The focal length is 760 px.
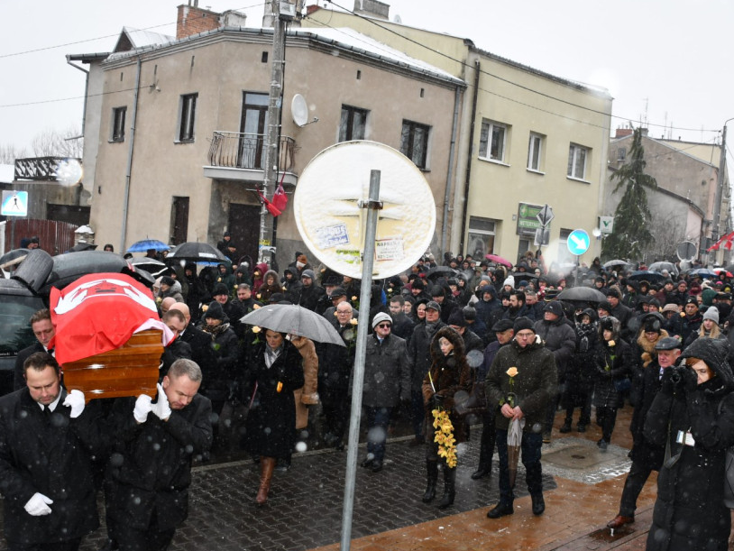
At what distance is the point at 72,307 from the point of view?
4329 mm

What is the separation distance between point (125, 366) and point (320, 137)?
18367 mm

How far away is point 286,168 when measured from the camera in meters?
21.2

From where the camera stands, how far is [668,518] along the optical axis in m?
4.58

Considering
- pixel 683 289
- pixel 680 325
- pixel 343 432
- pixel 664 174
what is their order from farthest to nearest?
pixel 664 174 → pixel 683 289 → pixel 680 325 → pixel 343 432

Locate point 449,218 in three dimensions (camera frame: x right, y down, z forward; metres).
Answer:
(2.79, -1.92, 25.56)

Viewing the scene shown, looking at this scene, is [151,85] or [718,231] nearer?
[151,85]

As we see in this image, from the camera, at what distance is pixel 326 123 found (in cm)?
2219

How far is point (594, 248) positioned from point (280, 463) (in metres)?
26.4

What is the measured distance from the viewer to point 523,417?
7.23m

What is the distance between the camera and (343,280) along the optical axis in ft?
45.1

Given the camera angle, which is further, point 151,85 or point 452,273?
point 151,85

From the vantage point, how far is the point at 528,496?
7.99 m

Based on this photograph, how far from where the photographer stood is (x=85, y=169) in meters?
31.4

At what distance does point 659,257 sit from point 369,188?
137ft

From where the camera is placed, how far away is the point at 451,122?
2543cm

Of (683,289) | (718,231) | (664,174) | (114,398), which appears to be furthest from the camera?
(664,174)

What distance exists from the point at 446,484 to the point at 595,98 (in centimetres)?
2581

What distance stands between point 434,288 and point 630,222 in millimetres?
31478

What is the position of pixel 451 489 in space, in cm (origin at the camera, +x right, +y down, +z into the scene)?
(84, 212, 749)

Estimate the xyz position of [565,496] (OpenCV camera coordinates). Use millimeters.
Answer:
(2130, 2367, 8032)

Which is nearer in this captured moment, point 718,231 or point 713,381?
point 713,381

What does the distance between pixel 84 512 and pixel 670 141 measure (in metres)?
66.0
